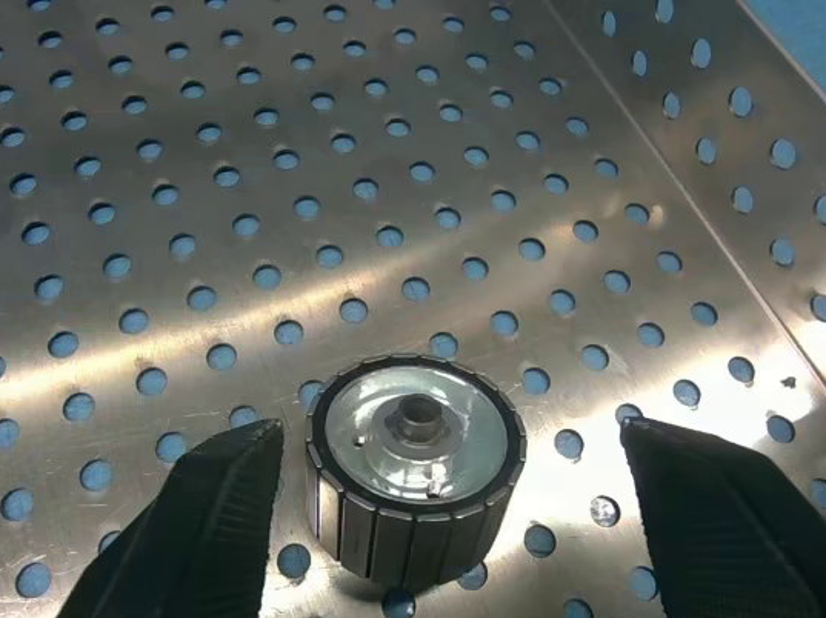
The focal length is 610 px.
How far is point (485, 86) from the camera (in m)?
0.206
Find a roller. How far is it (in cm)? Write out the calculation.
Location: (417, 469)
Opposite edges: (362, 577), (447, 363)
Size in the image = √((447 - 362)² + (577 - 363)²) = 230 px
Real size ≈ 4.4 cm
Depth = focal length · real size / size in the image = 610 · 4.4 / 230 = 11.7 cm
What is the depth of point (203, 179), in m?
0.184
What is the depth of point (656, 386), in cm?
16.3
